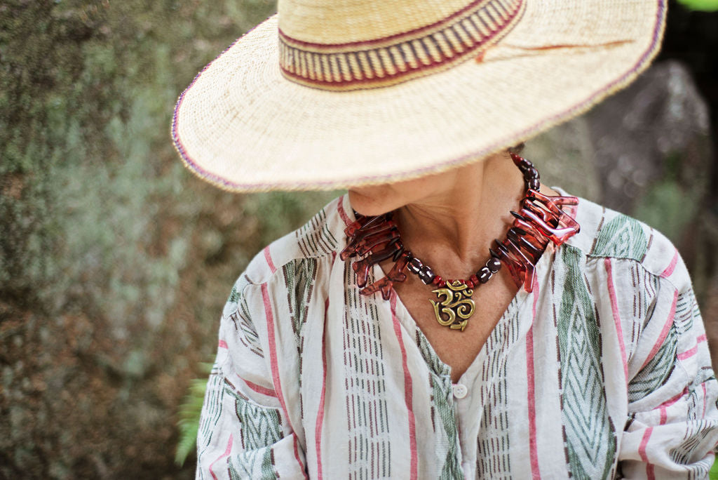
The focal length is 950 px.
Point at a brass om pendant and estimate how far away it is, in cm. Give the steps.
Location: (454, 305)
Endpoints: (453, 328), (454, 280)
Size in the image = √((454 - 453)² + (328 - 280)²) = 48 px
Physical size ≈ 4.2 cm
Depth = focal length × physical size / size in the image = 950 × 4.2 / 48 = 83.1 cm
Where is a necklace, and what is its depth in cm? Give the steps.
Location: (458, 293)
Endpoints: (357, 276), (578, 227)
Size in the image = √((578 - 357)² + (276 - 227)²) = 226 px
Physical size ≈ 19.9 cm
Depth = focal length × physical size / size in the image = 950 × 19.9 / 226 = 83.7 cm
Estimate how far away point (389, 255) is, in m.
0.846
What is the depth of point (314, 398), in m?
0.861
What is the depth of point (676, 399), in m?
0.825
